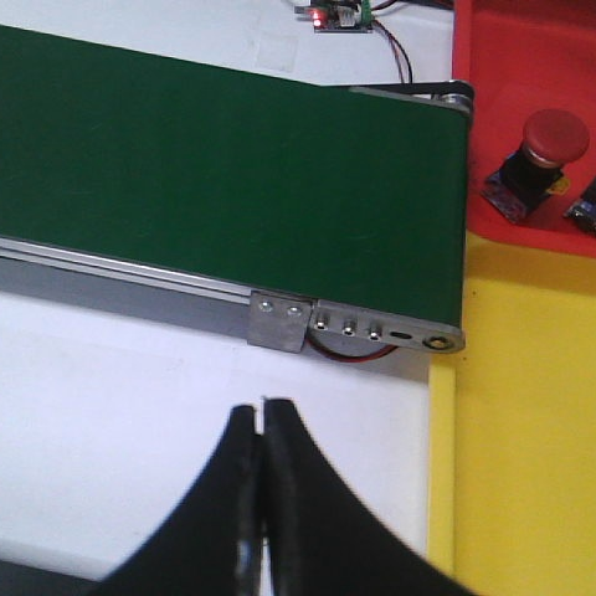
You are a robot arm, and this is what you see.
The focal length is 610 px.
* **in-plane offset from the gripper axis to the red-capped push button at (x=554, y=133):** right by 17.1 cm, then up by 2.6 cm
* **the long green conveyor belt at (x=60, y=152) offset from gripper (L/R):** left by 11.7 cm
* **remaining TCP advance to the long green conveyor belt at (x=60, y=152):** 25.7 cm
